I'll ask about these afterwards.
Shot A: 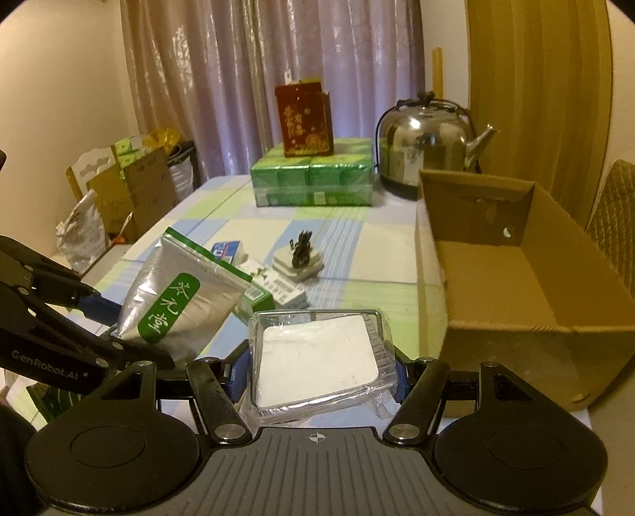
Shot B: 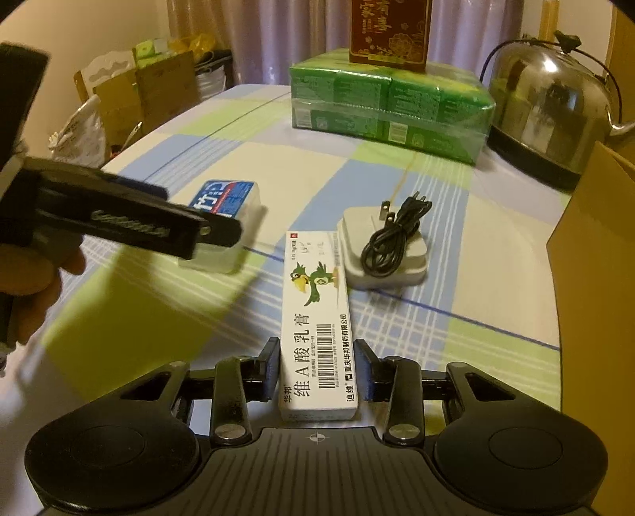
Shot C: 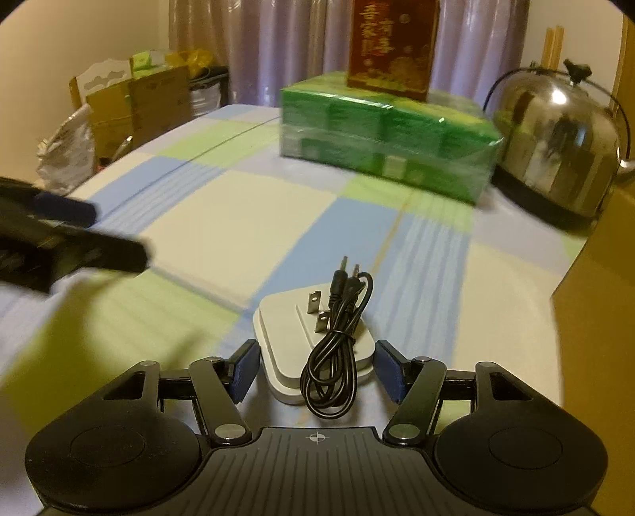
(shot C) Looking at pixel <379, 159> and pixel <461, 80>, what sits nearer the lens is pixel <379, 159>.
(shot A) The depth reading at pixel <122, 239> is one hundred eight centimetres.
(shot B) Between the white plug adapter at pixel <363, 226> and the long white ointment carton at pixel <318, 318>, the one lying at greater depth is the white plug adapter.
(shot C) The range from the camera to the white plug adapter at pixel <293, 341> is thirteen centimetres.
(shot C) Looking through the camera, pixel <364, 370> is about fourteen centimetres away.
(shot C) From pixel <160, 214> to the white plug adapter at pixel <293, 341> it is twenty-two centimetres.
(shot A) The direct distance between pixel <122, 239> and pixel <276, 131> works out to ninety-eight centimetres.
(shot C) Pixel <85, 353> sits sixteen centimetres from the camera.
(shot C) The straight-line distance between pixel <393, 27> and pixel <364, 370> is thirty-six centimetres.
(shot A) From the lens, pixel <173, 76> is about one hundred thirty-six centimetres away.
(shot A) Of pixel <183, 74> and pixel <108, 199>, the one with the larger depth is pixel <183, 74>.
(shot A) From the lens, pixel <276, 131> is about one hundred forty-nine centimetres away.
